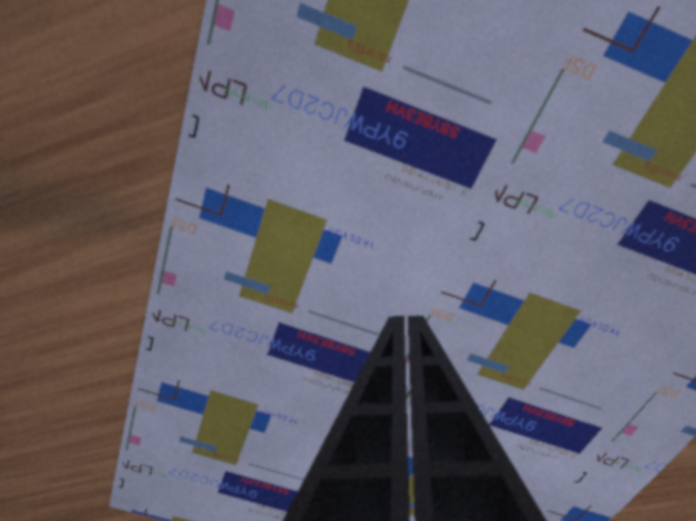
Horizontal alignment with the sheet of paper near (471, 207) requires moving which way, left or right?
A) left
B) right
Answer: B) right
how much do i slide the jaws over and up or down so they're lined up on the point at (564, 213)
A) right 0.049m, up 0.019m
B) left 0.049m, up 0.019m
Answer: A) right 0.049m, up 0.019m
What move in the gripper's own frame would carry the fingertips to the point at (95, 155)?
A) left 0.093m, up 0.035m, forward 0.043m
B) right 0.093m, up 0.035m, forward 0.043m
C) right 0.093m, down 0.035m, forward 0.043m
D) left 0.093m, down 0.035m, forward 0.043m
Answer: A) left 0.093m, up 0.035m, forward 0.043m
How far to go forward till I'm level with the sheet of paper near (471, 207)?
A) 0.019m
B) 0.038m
C) 0.145m
D) 0.074m
Answer: B) 0.038m
